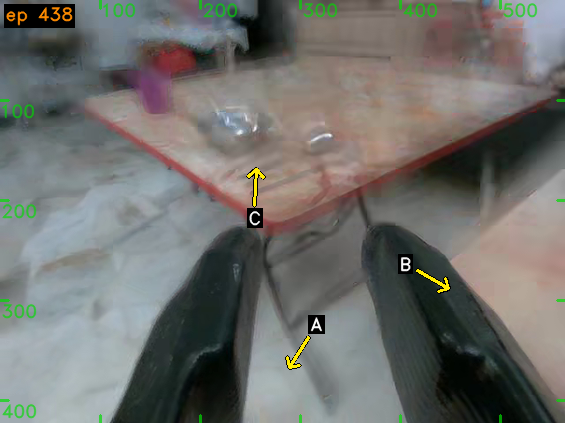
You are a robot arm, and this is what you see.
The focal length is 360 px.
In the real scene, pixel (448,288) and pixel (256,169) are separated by 437 mm, point to point.
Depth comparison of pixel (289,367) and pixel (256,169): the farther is pixel (289,367).
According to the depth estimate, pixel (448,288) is 68 mm from the camera.
